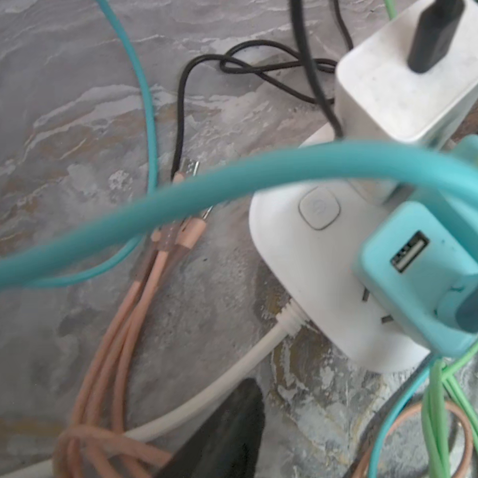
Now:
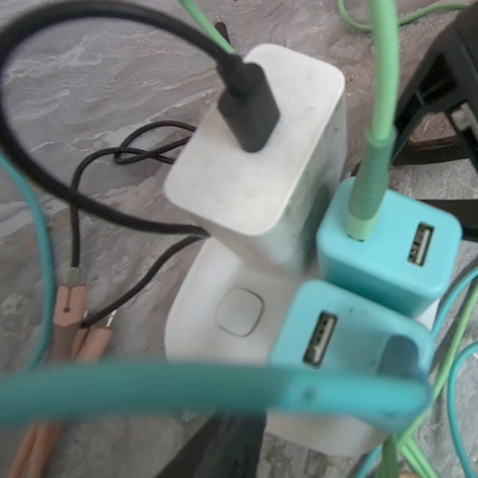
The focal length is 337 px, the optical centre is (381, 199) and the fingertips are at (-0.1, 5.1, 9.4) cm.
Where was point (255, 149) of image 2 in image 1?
[420, 70]
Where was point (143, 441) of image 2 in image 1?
[226, 327]
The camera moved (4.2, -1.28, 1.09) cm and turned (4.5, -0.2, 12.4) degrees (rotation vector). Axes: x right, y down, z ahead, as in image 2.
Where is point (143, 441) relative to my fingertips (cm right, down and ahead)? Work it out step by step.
Match in image 1: (226, 327)
Lens distortion: small
Corrected for the turn = (226, 327) rotated by (-4.5, 0.2, -12.4) degrees = (257, 390)
Disparity in x = 257 - 143 = 114 px
Pixels from centre = 257 - 381 = -124 px
Depth = (focal length * move right - pixels from centre * move ahead) / disparity = (337 * 4.2 - (-124) * 1.09) / 114 = (1415.4 - (-135.16)) / 114 = 1550.56 / 114 = 13.6 cm
Right of the camera: about -9.6 cm
Down from the camera: about 9.1 cm
From the fingertips = (right, down, depth) - fingertips = (-9.6, 9.1, 13.6) - (-0.1, 5.1, 9.4) = (-9.5, 4.0, 4.2) cm
Between the fingers? no
